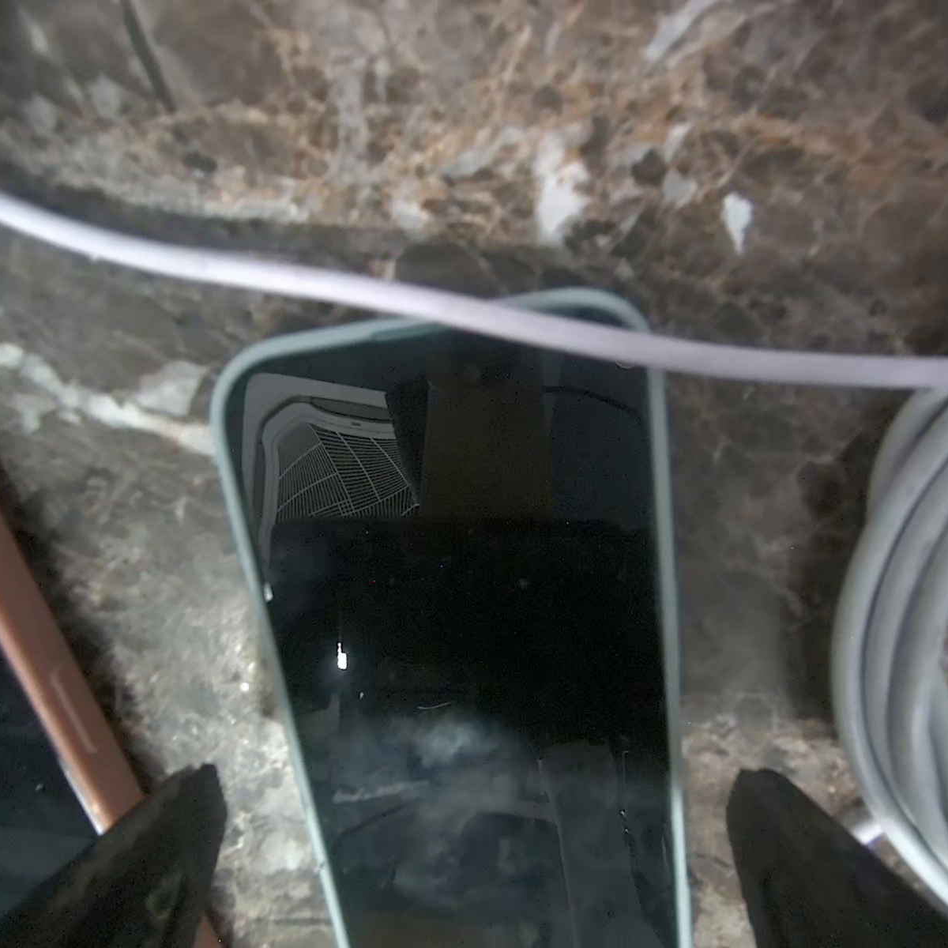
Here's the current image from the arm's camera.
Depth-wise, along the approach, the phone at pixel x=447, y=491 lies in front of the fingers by 0.02m.
